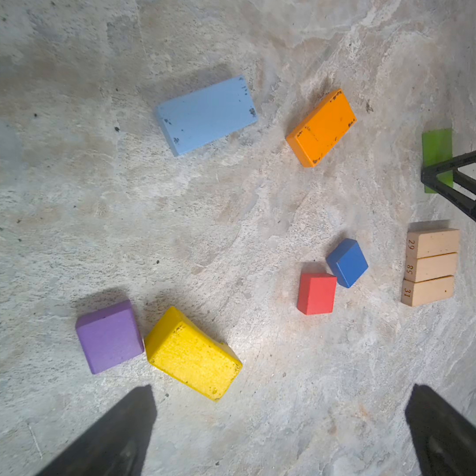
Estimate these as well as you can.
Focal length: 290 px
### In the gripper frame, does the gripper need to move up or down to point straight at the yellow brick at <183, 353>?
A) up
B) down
B

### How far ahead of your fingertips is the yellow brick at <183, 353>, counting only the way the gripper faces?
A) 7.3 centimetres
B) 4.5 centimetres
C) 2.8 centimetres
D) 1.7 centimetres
A

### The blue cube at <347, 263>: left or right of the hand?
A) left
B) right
B

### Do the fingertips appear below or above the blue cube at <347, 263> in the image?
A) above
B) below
B

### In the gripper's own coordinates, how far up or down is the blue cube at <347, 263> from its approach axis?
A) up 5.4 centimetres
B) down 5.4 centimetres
B

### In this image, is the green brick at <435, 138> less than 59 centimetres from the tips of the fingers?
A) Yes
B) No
A

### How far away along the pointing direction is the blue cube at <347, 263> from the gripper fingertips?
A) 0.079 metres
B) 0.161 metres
B

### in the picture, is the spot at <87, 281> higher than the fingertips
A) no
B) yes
B

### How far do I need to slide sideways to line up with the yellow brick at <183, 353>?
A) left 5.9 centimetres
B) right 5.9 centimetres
A

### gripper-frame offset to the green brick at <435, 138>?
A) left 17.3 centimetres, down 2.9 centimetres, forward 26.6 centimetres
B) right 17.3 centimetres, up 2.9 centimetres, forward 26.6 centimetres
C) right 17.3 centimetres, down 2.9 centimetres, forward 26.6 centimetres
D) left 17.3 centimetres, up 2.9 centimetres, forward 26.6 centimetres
B

